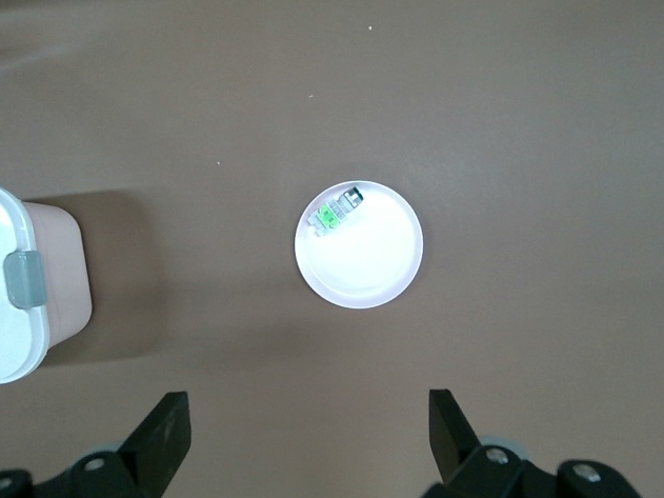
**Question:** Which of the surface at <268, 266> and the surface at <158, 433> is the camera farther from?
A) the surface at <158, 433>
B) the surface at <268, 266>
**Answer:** B) the surface at <268, 266>

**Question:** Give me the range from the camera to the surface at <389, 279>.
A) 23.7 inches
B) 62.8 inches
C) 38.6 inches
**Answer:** A) 23.7 inches

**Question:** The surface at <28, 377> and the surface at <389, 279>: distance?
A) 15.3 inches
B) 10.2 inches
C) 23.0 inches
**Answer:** C) 23.0 inches

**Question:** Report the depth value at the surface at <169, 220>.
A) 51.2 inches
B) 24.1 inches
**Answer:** B) 24.1 inches

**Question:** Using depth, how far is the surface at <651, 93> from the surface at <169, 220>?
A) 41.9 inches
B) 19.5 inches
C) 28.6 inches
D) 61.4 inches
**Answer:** C) 28.6 inches

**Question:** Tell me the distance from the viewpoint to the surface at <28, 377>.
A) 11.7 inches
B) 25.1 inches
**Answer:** B) 25.1 inches

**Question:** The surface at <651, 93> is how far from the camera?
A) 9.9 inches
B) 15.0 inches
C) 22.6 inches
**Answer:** C) 22.6 inches

